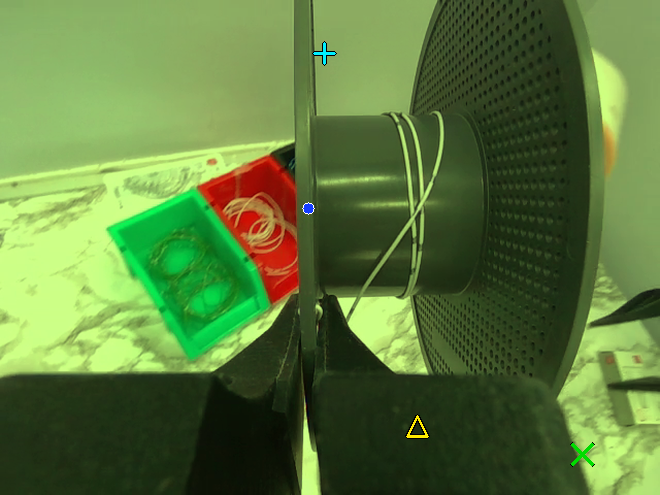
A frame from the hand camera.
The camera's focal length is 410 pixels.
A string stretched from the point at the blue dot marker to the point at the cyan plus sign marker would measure 569 mm.
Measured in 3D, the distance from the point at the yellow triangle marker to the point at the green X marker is 724 mm.
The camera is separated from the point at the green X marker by 589 mm.
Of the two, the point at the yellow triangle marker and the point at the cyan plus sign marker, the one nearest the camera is the point at the yellow triangle marker.
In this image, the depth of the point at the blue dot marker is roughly 90 mm.
